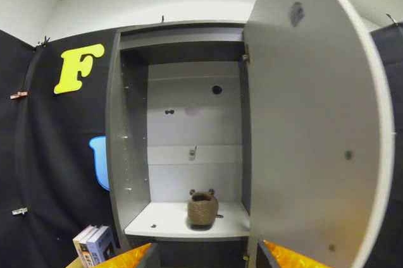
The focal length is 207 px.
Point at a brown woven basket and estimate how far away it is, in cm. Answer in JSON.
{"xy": [202, 208], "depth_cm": 51.3}
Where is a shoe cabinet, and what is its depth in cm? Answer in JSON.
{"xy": [181, 134], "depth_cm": 73.5}
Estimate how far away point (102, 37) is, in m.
0.830
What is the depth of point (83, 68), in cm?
83.8
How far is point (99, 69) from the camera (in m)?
0.848
